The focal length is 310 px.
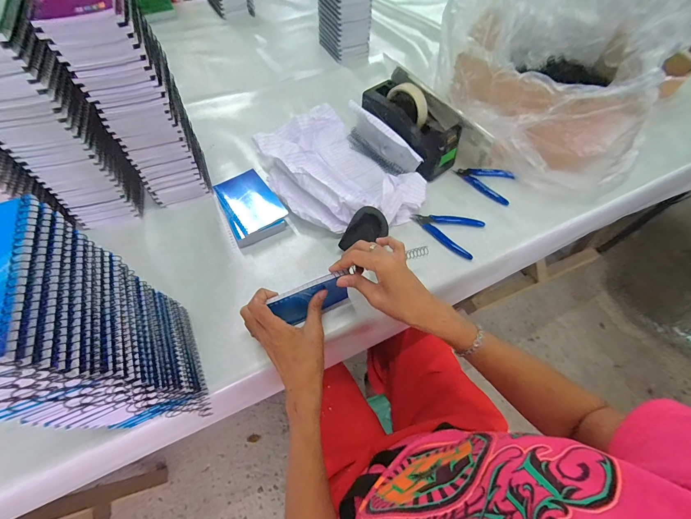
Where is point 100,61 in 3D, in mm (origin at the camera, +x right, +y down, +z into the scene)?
(-290, -234, 367)

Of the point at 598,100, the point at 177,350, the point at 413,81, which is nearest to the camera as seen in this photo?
the point at 177,350

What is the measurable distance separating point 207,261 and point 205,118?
37.4 centimetres

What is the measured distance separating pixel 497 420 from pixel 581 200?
42.1cm

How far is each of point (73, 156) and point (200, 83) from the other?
450mm

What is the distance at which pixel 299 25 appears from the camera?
2.891ft

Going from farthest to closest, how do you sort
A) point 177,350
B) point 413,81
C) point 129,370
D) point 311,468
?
1. point 413,81
2. point 177,350
3. point 311,468
4. point 129,370

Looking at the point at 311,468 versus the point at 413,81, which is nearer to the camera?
the point at 311,468

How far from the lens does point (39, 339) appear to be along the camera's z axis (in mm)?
203

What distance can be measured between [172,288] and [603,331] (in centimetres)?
146.3

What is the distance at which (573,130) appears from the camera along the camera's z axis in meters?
0.464

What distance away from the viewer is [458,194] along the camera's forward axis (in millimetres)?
581

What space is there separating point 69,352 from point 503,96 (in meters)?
0.626

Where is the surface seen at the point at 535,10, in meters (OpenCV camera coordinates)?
(0.369, -0.483, 0.601)

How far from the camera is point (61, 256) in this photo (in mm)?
246

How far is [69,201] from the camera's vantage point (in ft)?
1.558

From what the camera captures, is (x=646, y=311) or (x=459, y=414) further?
(x=646, y=311)

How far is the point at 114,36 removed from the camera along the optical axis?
1.162 ft

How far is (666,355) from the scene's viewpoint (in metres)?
1.134

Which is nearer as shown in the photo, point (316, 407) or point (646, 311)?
point (316, 407)

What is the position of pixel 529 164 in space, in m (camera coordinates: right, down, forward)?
(0.326, -0.168, 0.550)

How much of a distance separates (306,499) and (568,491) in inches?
9.42

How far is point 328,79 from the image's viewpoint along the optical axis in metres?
0.761
